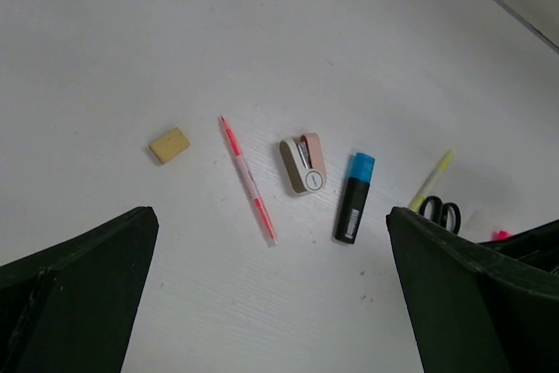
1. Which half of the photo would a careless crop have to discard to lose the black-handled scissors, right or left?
right
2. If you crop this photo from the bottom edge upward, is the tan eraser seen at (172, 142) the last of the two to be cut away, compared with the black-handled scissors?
yes
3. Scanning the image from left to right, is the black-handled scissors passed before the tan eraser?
no
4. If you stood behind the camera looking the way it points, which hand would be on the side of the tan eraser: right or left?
left
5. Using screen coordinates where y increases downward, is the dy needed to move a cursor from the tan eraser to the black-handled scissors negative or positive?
positive
